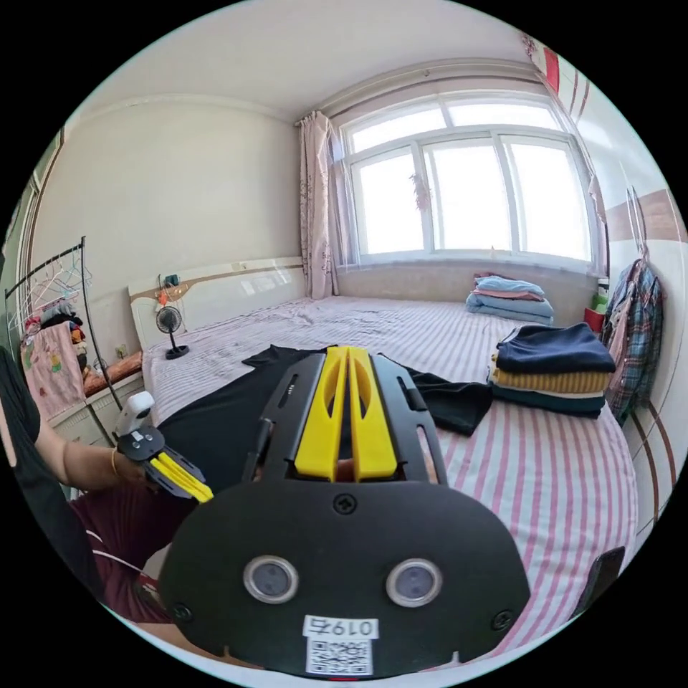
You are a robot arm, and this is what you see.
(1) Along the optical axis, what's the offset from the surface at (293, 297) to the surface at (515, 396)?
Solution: -1.87 m.
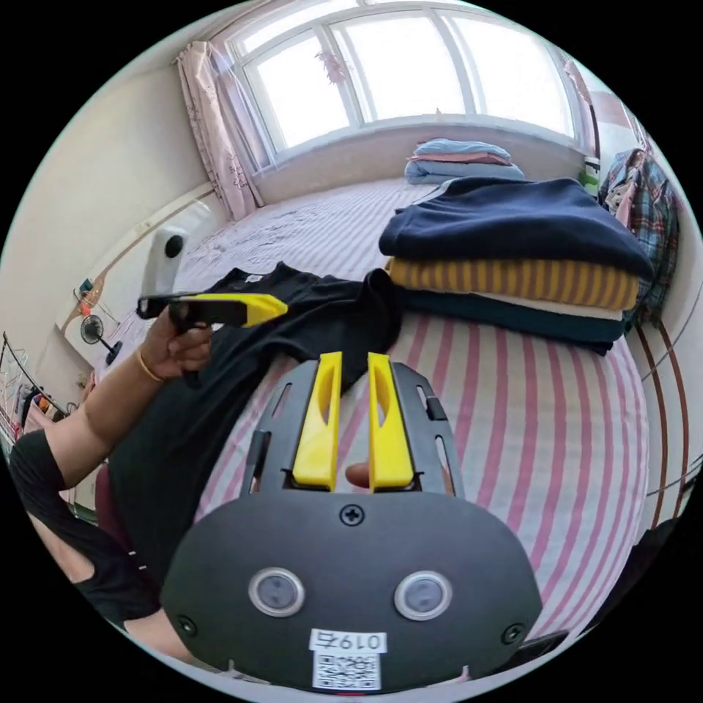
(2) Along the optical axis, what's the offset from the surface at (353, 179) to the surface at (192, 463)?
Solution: -0.97 m.
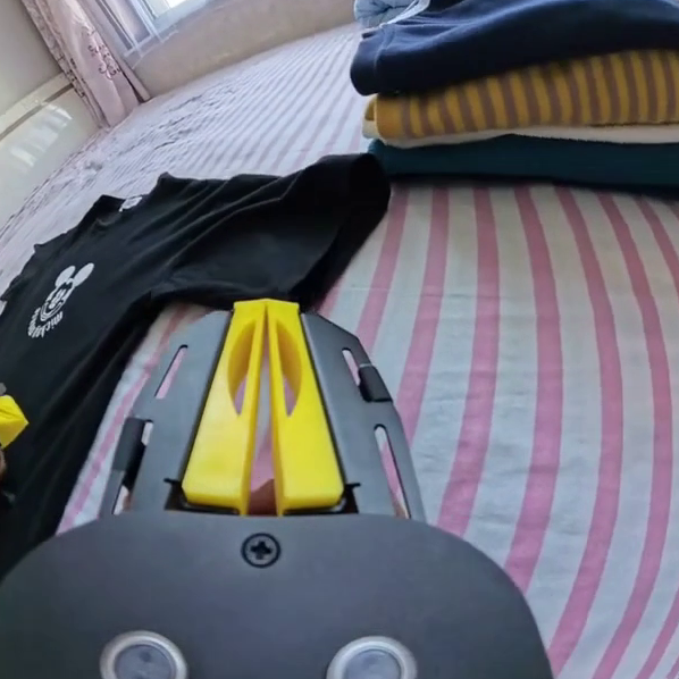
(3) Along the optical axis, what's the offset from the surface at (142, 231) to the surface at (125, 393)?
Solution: -0.15 m.
